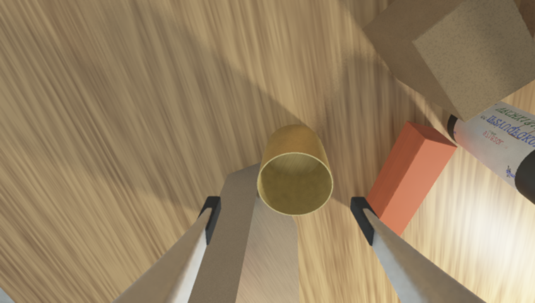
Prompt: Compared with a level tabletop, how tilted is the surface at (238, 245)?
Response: around 90 degrees

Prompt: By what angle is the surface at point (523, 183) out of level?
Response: around 90 degrees

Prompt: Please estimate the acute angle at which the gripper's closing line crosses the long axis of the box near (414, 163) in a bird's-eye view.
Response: around 76 degrees

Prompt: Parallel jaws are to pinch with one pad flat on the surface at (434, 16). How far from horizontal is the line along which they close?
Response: around 0 degrees

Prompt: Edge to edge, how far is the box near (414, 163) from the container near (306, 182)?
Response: around 76 millimetres

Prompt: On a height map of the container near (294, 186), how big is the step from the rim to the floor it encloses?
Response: around 75 millimetres

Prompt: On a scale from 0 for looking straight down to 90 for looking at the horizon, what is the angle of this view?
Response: around 27 degrees

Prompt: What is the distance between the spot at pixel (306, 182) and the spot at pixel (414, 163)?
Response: around 121 millimetres

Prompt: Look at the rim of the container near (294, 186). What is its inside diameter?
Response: around 75 millimetres

